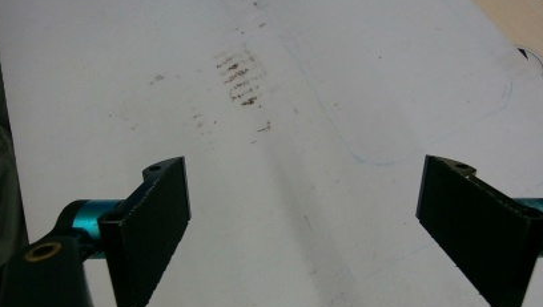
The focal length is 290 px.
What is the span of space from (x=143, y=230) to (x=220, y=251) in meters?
0.188

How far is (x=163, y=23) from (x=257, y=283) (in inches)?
11.65

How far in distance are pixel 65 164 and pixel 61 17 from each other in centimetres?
19.1

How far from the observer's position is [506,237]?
6.6 cm

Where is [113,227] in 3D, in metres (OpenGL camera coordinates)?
(-0.034, -0.016, -0.062)

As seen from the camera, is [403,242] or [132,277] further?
[403,242]

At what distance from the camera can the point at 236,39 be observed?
31.6 cm

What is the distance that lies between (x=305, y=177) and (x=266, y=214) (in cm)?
4.8

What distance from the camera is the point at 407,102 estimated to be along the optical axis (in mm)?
277

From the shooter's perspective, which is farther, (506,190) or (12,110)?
(12,110)

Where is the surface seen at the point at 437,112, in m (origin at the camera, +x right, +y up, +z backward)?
(0.156, 0.039, -0.271)

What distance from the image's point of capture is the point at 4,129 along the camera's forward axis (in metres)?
0.341

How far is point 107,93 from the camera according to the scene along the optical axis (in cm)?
30.7

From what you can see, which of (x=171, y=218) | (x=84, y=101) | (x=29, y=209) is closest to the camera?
(x=171, y=218)

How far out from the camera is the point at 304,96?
287 millimetres

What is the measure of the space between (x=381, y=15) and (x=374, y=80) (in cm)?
8.3

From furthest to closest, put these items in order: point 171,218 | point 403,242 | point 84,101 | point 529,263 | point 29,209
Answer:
point 84,101 → point 29,209 → point 403,242 → point 171,218 → point 529,263

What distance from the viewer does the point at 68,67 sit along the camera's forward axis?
0.322m

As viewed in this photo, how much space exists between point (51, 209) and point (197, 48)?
21.5 cm

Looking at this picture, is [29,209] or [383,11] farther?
[383,11]

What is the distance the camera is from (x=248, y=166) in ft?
0.881

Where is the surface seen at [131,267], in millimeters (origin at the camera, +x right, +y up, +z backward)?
(-32, -26, -65)

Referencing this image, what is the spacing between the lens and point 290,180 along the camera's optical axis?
0.262m
